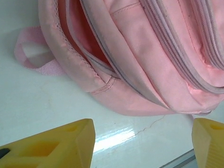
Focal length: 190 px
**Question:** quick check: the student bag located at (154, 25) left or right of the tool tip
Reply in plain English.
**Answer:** Going by the photo, right.

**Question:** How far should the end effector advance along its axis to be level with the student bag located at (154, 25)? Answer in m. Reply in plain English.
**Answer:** 0.103 metres along the approach axis.

